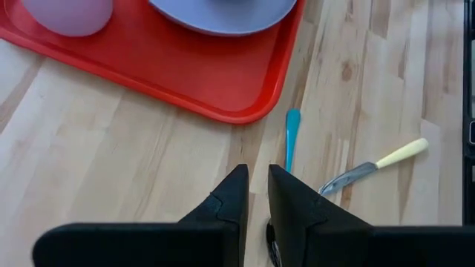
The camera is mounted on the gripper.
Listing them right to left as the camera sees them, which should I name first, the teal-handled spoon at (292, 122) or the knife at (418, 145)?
the knife

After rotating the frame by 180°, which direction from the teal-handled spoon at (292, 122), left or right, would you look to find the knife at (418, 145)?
left

